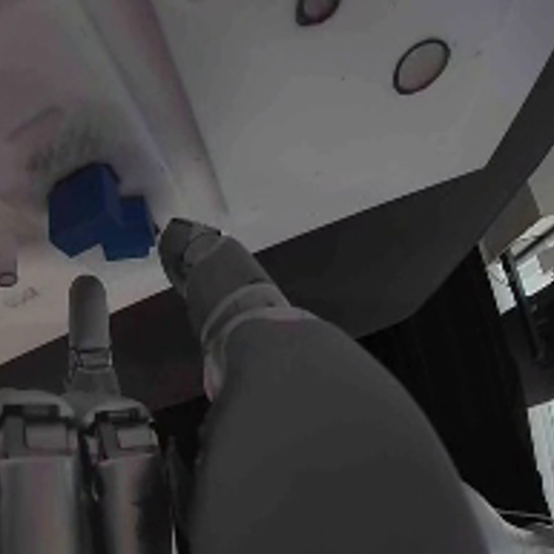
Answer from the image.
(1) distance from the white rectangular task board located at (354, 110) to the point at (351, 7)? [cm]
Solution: 4.3 centimetres
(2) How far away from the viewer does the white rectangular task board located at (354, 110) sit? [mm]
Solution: 146 millimetres
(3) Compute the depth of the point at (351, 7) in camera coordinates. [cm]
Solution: 10.5 centimetres
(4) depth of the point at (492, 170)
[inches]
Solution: 10.1 inches
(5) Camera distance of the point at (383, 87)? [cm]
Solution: 14.0 centimetres
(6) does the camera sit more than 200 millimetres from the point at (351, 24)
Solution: no
